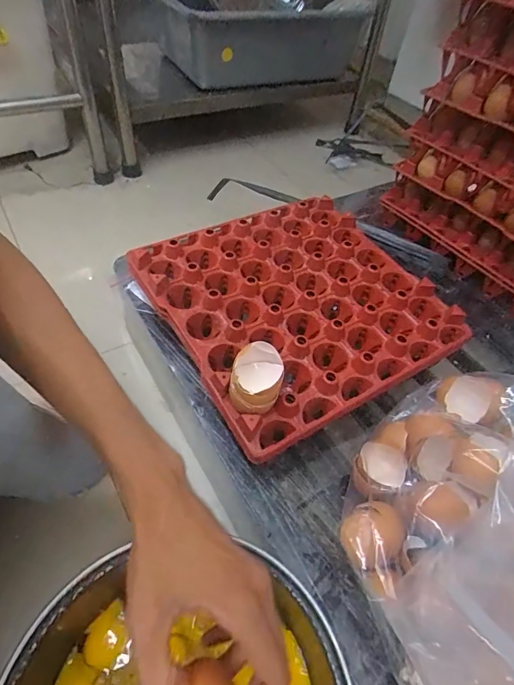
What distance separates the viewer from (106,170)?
898 millimetres

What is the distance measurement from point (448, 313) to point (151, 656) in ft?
1.328

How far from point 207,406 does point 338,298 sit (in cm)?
18.7

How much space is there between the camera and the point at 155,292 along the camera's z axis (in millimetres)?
433

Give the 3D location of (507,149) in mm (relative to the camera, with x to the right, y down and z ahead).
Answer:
(288, -222, 469)

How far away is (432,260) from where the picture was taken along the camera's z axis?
593mm

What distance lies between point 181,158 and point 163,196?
0.113 metres

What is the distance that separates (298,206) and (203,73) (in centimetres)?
57.1

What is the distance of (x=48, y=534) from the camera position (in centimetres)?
45.2

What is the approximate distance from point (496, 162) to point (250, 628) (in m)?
0.545

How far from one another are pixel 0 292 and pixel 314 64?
2.956ft

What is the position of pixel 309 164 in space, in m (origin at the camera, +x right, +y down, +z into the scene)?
(0.131, -0.442, 1.017)

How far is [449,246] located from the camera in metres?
0.578

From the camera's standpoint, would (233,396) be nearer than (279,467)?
Yes

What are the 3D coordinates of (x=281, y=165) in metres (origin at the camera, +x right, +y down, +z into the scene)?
(0.062, -0.441, 1.017)

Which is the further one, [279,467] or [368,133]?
[368,133]

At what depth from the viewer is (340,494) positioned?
0.372 metres

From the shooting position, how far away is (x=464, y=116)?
49.2 centimetres

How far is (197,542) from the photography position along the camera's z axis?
227mm

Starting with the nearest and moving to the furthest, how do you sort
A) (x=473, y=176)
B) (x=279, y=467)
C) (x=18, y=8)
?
(x=279, y=467), (x=473, y=176), (x=18, y=8)

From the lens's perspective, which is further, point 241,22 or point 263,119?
point 263,119

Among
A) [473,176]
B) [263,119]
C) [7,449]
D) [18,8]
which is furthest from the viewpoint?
[263,119]

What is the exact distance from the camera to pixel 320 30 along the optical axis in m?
0.803
